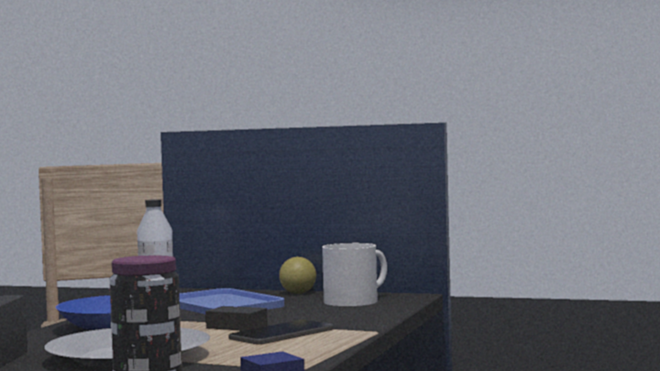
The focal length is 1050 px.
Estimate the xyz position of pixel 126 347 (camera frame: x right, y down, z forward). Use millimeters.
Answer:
(-219, 174, 1118)

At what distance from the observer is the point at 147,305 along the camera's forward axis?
1.114m

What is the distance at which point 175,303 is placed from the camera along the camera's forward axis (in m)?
1.138

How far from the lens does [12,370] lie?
130.9 centimetres

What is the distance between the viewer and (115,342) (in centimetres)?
112.8

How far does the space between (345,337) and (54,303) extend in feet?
4.447

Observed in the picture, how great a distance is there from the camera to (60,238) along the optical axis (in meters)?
2.628

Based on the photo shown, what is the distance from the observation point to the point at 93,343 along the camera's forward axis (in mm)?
1420

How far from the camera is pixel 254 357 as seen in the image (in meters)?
1.208

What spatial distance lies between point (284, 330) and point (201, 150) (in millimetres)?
601

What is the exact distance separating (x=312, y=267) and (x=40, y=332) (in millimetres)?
522

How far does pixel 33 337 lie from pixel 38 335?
0.015m

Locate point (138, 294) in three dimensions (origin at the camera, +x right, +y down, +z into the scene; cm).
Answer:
(-20.4, 11.6, 111.2)

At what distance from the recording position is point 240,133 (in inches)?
77.44

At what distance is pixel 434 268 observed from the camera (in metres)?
1.859

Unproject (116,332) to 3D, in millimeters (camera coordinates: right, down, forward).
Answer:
(-230, 159, 1125)

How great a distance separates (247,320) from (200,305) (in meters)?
0.211
